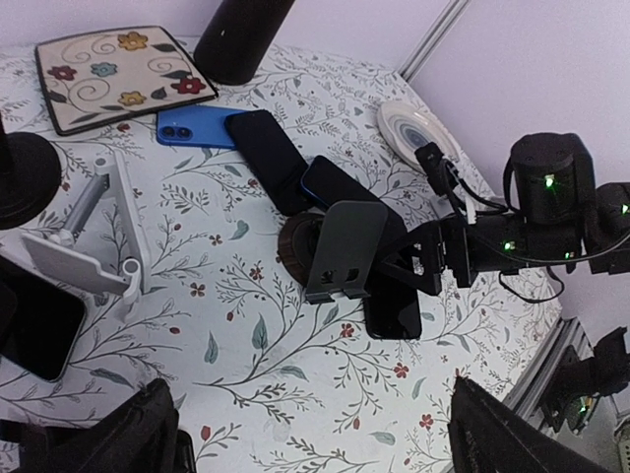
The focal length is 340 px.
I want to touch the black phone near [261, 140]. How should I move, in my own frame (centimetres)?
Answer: 6.1cm left, 1.9cm up, 33.3cm forward
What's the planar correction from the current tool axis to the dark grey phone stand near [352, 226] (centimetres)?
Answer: 3.5cm right, 3.5cm down
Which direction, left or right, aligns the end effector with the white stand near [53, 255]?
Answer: left
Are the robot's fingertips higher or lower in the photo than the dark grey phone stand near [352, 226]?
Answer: lower
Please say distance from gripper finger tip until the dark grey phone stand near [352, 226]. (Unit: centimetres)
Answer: 21.1cm
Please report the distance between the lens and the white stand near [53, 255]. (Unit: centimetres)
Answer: 18.4cm
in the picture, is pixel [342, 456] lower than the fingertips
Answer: yes
